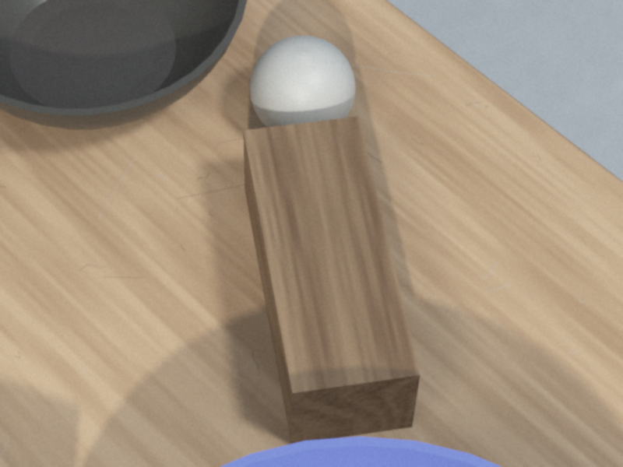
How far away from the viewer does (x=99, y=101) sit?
643mm

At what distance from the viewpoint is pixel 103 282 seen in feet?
1.974

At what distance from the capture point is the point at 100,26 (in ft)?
2.179

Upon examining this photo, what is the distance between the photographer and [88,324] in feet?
1.942

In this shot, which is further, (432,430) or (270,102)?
(270,102)

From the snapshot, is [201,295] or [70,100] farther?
[70,100]

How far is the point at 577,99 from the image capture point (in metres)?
1.613

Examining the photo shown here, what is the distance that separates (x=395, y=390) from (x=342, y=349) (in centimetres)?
2.2

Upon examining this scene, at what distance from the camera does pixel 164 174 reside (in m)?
0.629

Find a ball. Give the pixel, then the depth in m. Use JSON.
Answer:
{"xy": [301, 82], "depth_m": 0.608}

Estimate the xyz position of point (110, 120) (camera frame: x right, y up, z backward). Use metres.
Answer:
(-0.072, 0.041, -0.601)

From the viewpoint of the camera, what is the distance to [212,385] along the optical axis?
0.579 meters

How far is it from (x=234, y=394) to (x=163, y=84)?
0.136 metres

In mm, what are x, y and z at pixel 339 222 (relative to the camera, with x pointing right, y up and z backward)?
(10, 4, -574)

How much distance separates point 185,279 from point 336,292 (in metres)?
0.070

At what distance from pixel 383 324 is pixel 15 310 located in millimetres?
136

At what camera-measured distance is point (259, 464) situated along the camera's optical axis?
0.492 metres

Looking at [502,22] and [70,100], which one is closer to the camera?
[70,100]
